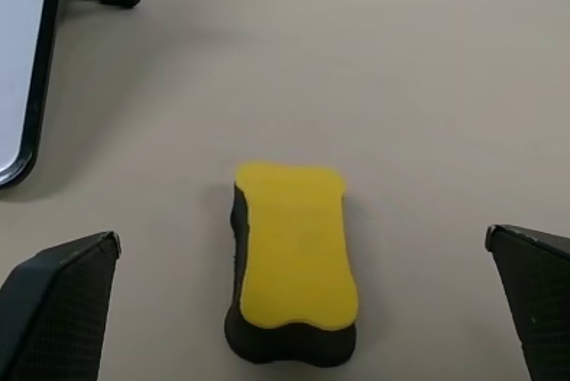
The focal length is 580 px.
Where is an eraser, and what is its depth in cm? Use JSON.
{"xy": [294, 303], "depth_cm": 15.3}
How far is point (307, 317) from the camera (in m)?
0.15
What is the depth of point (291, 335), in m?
0.15
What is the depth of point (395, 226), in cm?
20.6
